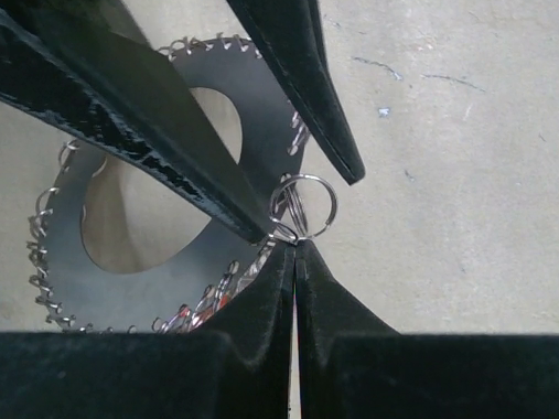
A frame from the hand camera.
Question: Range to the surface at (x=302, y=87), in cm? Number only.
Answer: 9.6

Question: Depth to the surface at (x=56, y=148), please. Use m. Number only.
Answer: 0.246

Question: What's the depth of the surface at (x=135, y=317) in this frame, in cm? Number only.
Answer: 17.8

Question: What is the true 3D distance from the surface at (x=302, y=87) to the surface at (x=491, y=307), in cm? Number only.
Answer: 19.6

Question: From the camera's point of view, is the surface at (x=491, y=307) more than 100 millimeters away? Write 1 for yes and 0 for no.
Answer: 1

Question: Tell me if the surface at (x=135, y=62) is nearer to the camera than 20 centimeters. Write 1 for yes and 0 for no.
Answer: 1

